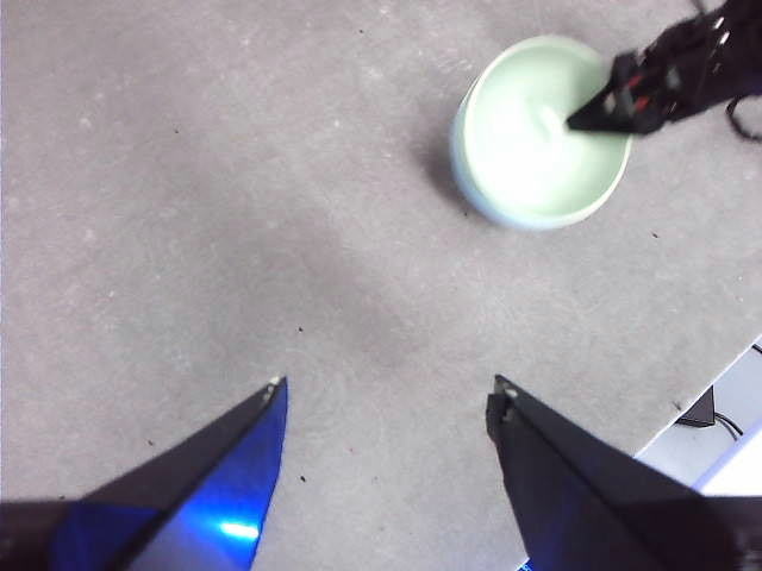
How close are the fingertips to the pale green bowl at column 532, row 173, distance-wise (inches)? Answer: Approximately 15.0 inches.
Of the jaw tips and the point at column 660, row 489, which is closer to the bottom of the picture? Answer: The point at column 660, row 489.
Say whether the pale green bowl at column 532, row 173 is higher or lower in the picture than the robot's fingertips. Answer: Higher.
